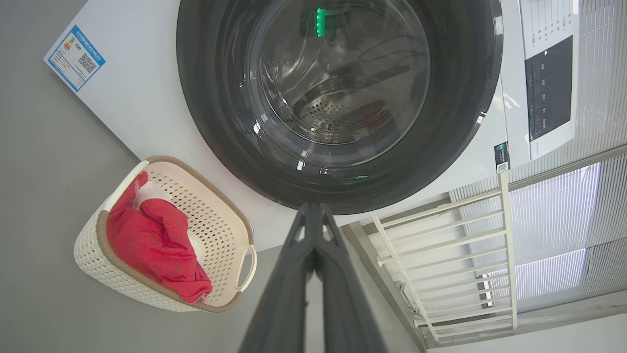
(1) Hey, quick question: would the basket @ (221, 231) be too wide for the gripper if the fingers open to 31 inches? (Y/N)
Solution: N
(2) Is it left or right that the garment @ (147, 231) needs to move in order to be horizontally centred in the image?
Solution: right
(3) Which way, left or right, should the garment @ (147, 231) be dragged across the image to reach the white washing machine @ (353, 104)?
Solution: right
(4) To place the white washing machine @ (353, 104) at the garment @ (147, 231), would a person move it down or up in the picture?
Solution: down
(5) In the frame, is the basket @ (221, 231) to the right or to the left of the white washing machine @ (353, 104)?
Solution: left
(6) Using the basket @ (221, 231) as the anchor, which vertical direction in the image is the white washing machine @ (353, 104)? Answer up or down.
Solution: up
